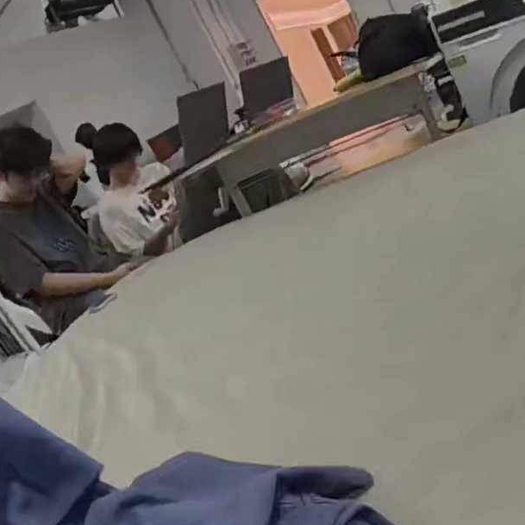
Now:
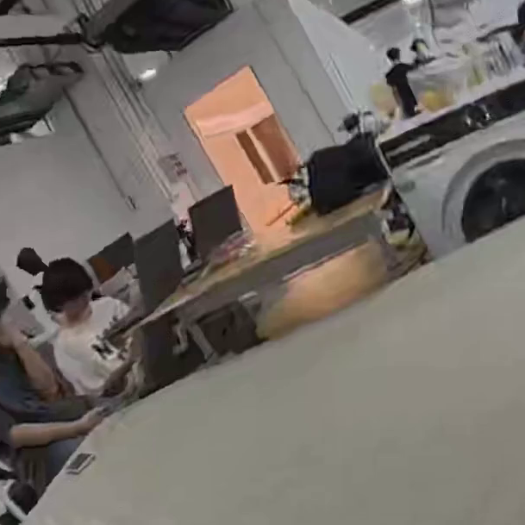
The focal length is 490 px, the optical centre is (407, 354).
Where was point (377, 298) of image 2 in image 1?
[415, 156]
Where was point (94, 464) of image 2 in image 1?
[115, 302]
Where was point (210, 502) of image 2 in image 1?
[200, 311]
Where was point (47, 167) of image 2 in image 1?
[114, 50]
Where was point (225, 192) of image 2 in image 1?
[279, 64]
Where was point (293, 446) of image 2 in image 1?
[288, 262]
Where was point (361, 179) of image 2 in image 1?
[411, 50]
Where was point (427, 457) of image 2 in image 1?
[403, 259]
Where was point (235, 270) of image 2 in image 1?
[276, 126]
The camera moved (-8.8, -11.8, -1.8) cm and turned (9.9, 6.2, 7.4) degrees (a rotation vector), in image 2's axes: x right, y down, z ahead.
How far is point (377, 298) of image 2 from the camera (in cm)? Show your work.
In image 1: (415, 156)
Lens distortion: too large to triangulate
Depth by eye ≈ 107.7 cm
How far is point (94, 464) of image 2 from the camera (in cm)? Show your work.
In image 1: (115, 302)
Lens distortion: too large to triangulate
Depth by eye ≈ 102.7 cm
